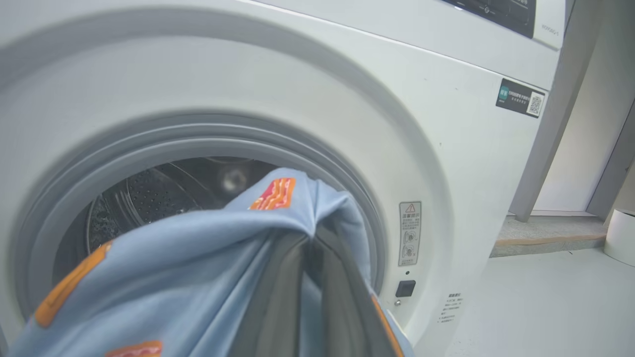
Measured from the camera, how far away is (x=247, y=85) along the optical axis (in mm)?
174

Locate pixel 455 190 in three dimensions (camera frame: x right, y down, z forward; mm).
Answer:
(142, 19, 247)

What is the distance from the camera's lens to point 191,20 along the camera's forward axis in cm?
14.3

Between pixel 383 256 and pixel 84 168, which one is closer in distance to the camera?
pixel 84 168

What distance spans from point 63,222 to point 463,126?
33.5 centimetres

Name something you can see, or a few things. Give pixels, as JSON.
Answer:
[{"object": "garment", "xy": [188, 257]}]

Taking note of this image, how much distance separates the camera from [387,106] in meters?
0.205

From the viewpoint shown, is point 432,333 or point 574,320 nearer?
point 432,333

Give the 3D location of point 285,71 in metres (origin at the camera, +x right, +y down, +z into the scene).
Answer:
(-0.021, -0.073, 0.176)

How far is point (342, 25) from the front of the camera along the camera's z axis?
6.90 inches

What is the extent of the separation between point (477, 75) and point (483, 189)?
119mm

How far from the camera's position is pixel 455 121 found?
0.223m

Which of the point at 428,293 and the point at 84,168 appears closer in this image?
the point at 84,168

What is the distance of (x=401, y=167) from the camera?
236 mm

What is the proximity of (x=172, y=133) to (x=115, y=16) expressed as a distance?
0.073 m

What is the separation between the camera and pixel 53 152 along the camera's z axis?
0.155 metres

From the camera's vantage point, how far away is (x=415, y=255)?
282mm

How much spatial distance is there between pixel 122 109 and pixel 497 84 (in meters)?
0.310
